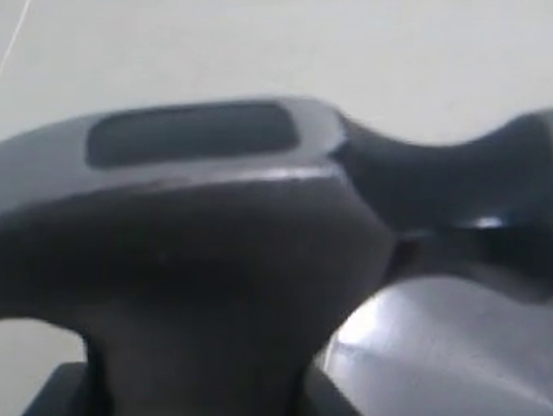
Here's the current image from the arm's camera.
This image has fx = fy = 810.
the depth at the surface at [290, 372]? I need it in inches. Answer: ~3.6 in
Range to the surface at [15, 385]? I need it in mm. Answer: ~565 mm
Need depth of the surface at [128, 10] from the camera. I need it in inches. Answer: ~25.8 in
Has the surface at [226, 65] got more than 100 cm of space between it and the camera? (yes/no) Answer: no
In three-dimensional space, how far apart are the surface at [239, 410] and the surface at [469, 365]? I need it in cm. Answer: ~27.0 cm
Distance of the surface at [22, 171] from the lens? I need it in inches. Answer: ~3.1 in
